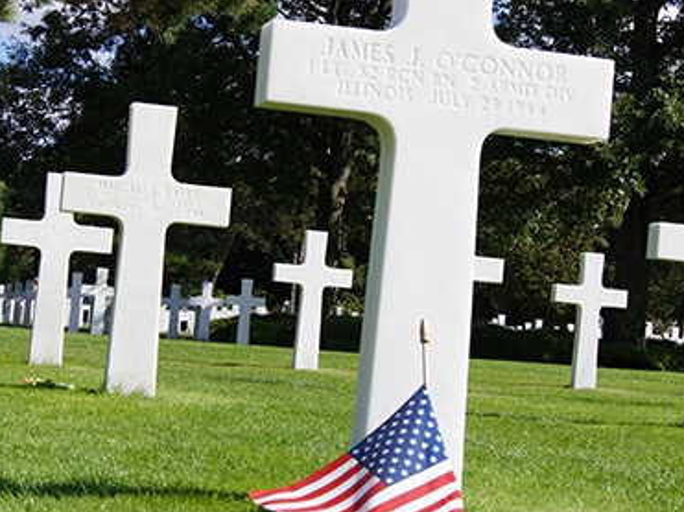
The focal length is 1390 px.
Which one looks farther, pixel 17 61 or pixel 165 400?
pixel 17 61

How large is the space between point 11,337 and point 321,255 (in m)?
5.67

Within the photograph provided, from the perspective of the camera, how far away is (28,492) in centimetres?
578

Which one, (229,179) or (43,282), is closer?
(43,282)

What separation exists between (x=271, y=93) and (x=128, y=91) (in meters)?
22.3

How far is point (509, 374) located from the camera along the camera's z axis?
20.8 metres

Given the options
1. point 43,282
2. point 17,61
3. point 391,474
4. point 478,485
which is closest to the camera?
point 391,474

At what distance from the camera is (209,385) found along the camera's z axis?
1294 centimetres

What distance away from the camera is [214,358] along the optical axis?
20.0 meters

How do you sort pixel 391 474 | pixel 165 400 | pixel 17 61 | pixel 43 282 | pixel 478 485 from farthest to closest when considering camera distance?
pixel 17 61
pixel 43 282
pixel 165 400
pixel 478 485
pixel 391 474

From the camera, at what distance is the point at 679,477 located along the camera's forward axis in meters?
7.56

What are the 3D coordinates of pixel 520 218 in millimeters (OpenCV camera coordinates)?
(3642, -772, 28569)

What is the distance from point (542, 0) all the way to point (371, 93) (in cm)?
1999

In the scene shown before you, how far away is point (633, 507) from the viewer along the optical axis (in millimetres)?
6363

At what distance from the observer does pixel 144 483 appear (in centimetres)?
615

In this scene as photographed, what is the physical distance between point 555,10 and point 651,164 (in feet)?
10.6

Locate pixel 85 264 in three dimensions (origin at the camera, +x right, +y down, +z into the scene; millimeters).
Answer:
(-8275, 269, 44710)

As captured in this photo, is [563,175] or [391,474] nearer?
[391,474]

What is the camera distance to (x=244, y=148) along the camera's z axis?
29413 mm

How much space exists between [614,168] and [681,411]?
9.87 m

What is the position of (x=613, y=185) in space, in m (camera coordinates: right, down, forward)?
(4.53, -1.19, 23.49)

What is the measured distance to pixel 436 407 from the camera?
229 inches

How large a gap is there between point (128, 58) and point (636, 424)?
65.7ft
